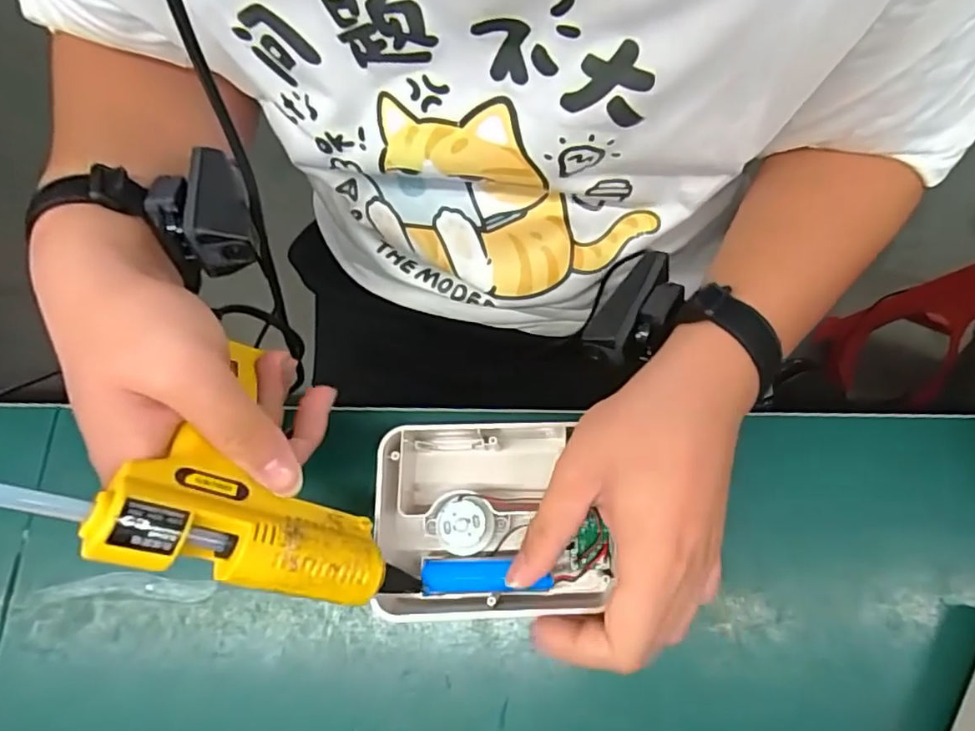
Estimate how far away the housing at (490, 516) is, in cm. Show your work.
Edges: (373, 530), (609, 530)
Real span: about 12.9 cm
Span in the image = 609 - 373 = 236 px
Focal length: about 590 px
Distance from the camera = focal length * real span / span in the image = 590 * 12.9 / 236 = 32.2 cm
